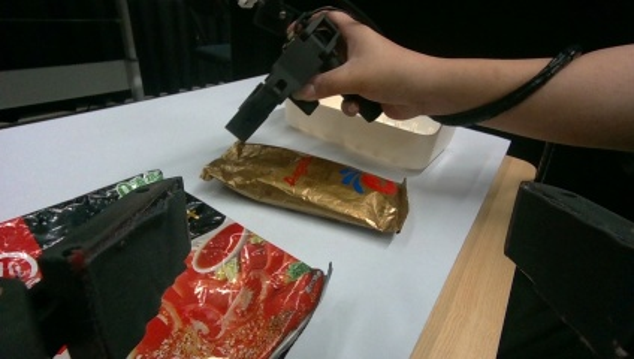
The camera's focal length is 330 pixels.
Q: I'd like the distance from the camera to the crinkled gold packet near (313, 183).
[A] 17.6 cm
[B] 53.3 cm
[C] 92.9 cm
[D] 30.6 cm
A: D
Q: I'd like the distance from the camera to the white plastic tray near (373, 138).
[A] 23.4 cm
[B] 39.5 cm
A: B
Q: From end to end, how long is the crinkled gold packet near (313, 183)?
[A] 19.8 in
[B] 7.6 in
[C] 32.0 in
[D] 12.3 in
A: B
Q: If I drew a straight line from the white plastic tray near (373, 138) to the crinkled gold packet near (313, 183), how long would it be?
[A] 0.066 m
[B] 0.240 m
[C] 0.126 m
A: C
